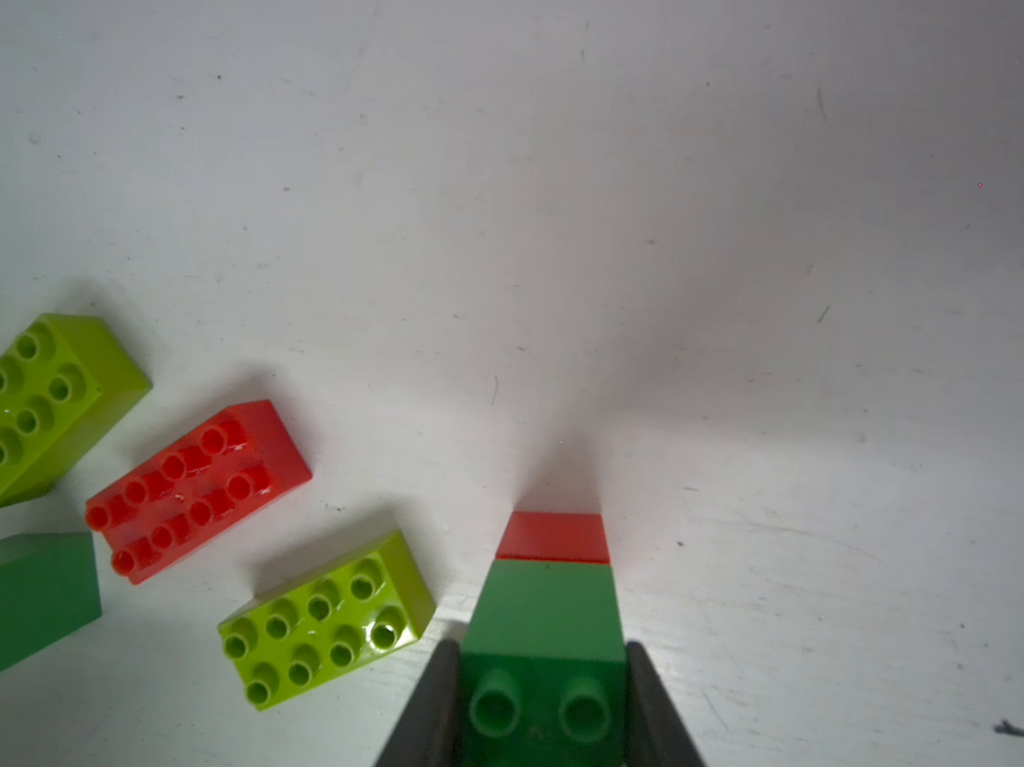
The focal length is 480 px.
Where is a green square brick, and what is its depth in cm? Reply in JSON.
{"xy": [42, 406], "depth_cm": 15.7}
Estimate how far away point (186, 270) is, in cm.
17.0
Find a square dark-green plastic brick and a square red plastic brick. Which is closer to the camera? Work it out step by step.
Square dark-green plastic brick: pixel (545, 661), depth: about 7.9 cm
Square red plastic brick: pixel (234, 464), depth: about 15.8 cm
Comparison: 7.9 < 15.8
Closer: square dark-green plastic brick
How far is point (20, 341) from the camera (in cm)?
15.3
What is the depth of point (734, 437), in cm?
16.2
